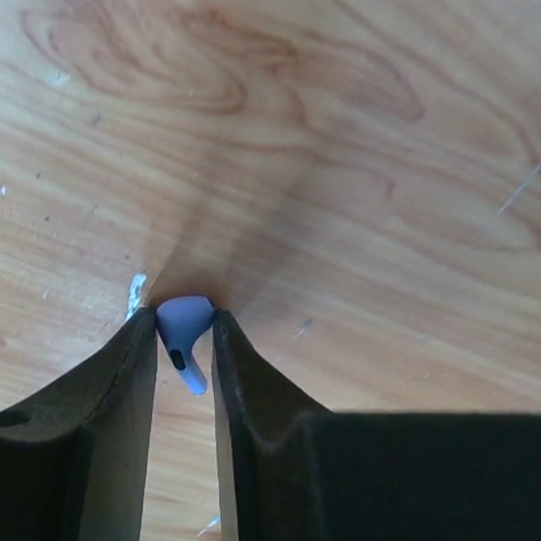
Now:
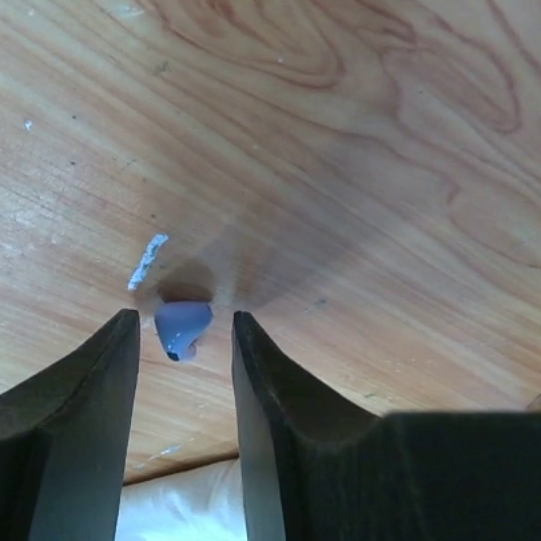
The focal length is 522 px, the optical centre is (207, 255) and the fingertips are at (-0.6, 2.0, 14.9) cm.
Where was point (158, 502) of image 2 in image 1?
out of view
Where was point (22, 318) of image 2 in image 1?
[36, 381]
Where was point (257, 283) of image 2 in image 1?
[240, 312]
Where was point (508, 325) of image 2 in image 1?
[507, 320]
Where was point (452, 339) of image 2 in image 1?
[457, 346]
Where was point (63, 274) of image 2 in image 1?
[63, 329]
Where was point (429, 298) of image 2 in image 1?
[414, 302]
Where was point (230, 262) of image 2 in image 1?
[209, 293]
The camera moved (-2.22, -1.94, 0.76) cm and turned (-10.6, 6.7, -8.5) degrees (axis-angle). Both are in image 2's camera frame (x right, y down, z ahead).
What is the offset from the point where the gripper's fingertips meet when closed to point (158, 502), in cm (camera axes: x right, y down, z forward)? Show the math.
In image 1: out of view, so can't triangulate
Depth by eye ~ 25.7 cm
Right of the camera = (x - centre x) * depth / focal length = (158 - 207) * 25.7 / 522 = -2.4 cm
Down from the camera = (y - centre y) * depth / focal length = (502 - 255) * 25.7 / 522 = 12.2 cm
Offset = (right, down, depth) - fingertips = (-2.4, 12.2, 25.7) - (-0.6, 2.0, 14.9) = (-1.8, 10.2, 10.8) cm
Between the fingers? no
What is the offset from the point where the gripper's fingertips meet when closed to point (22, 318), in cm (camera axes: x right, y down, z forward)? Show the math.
In image 1: (36, 381)
Lens distortion: small
With the camera's turn undone = (36, 381) rotated by (10.6, -6.7, 8.5) degrees = (-40, 254)
Disparity in y = 254 - 318 = -64 px
Pixels from centre = 254 - 255 = -1 px
Depth = (focal length * move down - pixels from centre * move ahead) / disparity = (522 * (-1.94) - (-1) * 0.76) / (-64) = (-1012.68 - (-0.76)) / (-64) = -1011.92 / (-64) = 15.8 cm
Right of the camera = (x - centre x) * depth / focal length = (22 - 207) * 15.8 / 522 = -5.6 cm
Down from the camera = (y - centre y) * depth / focal length = (318 - 255) * 15.8 / 522 = 1.9 cm
Offset = (right, down, depth) - fingertips = (-5.6, 1.9, 15.8) - (-0.6, 2.0, 14.9) = (-5.0, -0.1, 0.9) cm
Between the fingers? maybe
